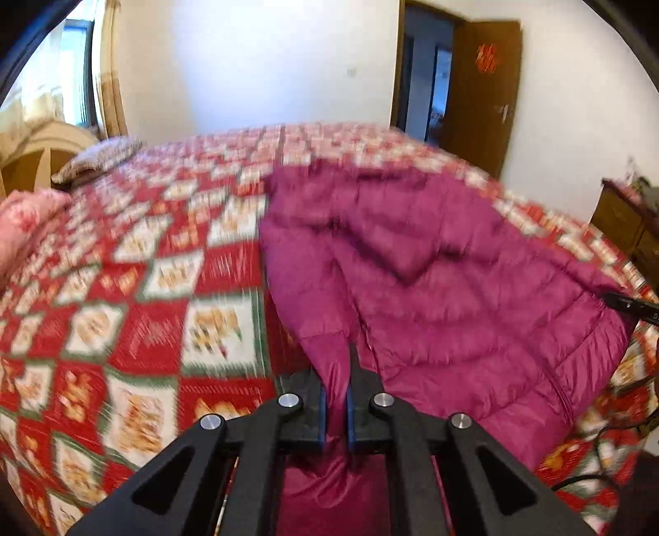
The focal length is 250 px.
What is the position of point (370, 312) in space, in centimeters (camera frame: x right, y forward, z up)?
(3.3, 21.8, -2.5)

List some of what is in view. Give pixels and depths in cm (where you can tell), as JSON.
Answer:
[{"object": "magenta quilted puffer jacket", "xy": [445, 284], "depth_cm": 25.4}, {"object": "brown door", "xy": [477, 90], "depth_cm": 165.3}, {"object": "pink cushion", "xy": [24, 218]}, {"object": "wooden cabinet", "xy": [626, 218]}]

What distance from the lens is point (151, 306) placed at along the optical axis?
0.781 feet

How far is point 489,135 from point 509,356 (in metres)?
2.575

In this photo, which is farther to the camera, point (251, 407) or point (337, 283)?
point (337, 283)

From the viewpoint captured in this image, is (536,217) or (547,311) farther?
(536,217)

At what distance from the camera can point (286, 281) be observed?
22.7cm

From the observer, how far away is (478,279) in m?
0.259

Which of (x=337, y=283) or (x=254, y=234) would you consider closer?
(x=337, y=283)

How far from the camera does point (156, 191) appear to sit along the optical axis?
50.6 cm

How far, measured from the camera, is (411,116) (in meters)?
3.512

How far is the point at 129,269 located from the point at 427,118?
4.853 meters

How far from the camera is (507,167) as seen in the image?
1776mm

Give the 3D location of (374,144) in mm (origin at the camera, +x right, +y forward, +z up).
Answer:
(161, 846, 524)

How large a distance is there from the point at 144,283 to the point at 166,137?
229.9 cm

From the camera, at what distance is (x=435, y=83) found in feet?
10.166

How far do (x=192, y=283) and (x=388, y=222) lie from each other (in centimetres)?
26.0

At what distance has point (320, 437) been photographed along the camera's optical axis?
0.065 meters
